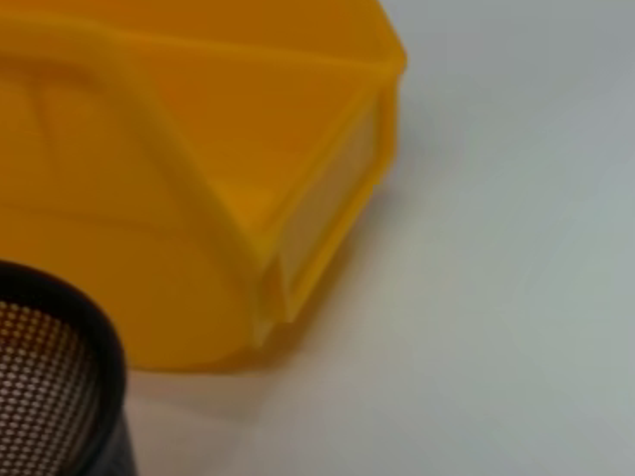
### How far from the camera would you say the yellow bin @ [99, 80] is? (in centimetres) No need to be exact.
~26 cm

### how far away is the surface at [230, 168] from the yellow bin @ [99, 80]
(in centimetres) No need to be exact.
~16 cm

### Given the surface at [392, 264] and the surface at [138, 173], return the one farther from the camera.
the surface at [392, 264]

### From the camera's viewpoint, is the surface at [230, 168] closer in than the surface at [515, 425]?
nope

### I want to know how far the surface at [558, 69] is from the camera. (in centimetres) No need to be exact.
~51 cm

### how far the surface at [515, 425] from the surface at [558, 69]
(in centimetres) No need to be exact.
~25 cm

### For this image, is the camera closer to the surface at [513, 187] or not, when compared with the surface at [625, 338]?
nope

